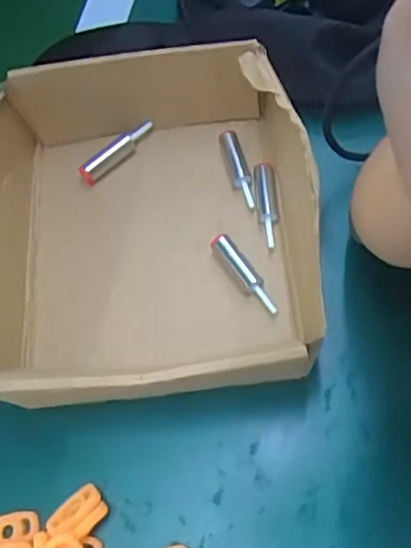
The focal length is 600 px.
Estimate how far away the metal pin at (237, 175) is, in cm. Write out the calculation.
Endpoints: (224, 130), (252, 211)
Physical span ~ 6.0 cm
Span in the image = sqrt((252 - 224)**2 + (211 - 130)**2) = 86 px
Depth = focal length * physical span / span in the image = 600 * 6.0 / 86 = 41.9 cm
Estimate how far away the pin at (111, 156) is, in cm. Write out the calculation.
Endpoints: (82, 178), (153, 122)
Physical span ~ 6.6 cm
Span in the image = sqrt((153 - 82)**2 + (178 - 122)**2) = 90 px
Depth = focal length * physical span / span in the image = 600 * 6.6 / 90 = 44.0 cm
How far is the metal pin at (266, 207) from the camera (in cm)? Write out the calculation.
Endpoints: (262, 162), (271, 251)
Physical span ~ 6.2 cm
Span in the image = sqrt((271 - 262)**2 + (251 - 162)**2) = 89 px
Depth = focal length * physical span / span in the image = 600 * 6.2 / 89 = 41.8 cm
